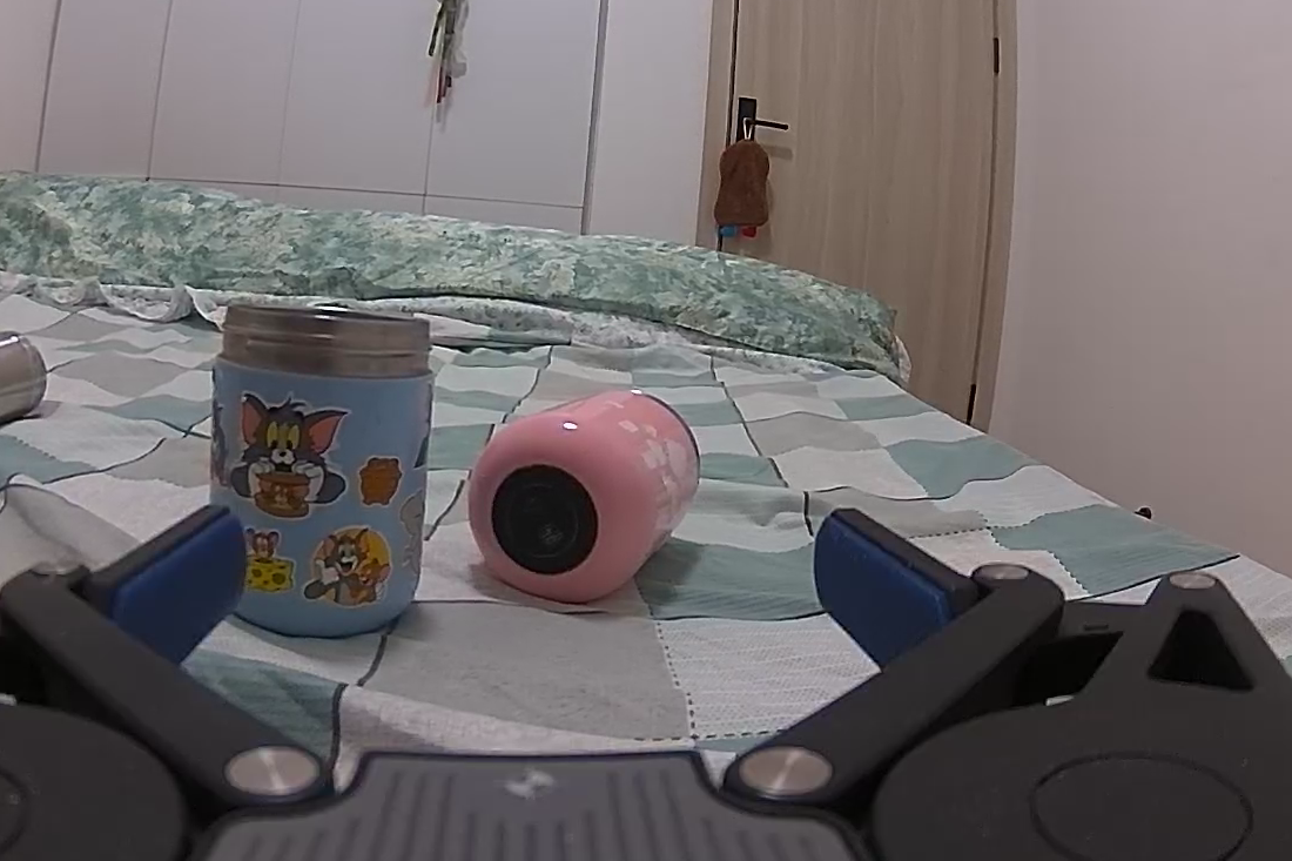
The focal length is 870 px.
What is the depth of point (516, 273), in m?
1.151
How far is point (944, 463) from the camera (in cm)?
56.2
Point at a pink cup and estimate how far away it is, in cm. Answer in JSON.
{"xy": [585, 498], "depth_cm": 33.0}
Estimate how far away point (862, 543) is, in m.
0.115
